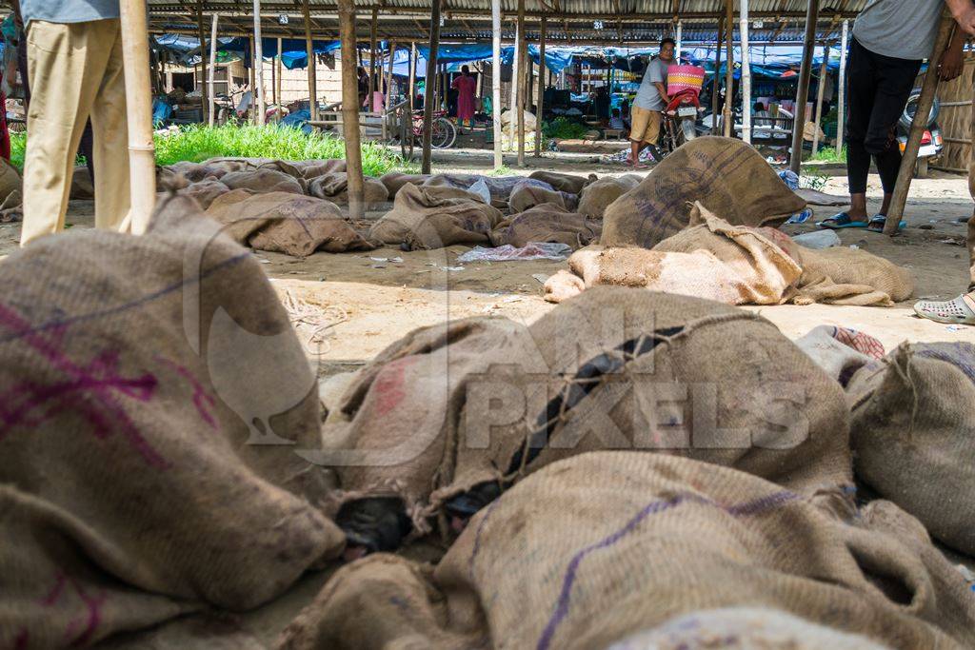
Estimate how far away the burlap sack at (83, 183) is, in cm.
696.5
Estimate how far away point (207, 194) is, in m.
5.555
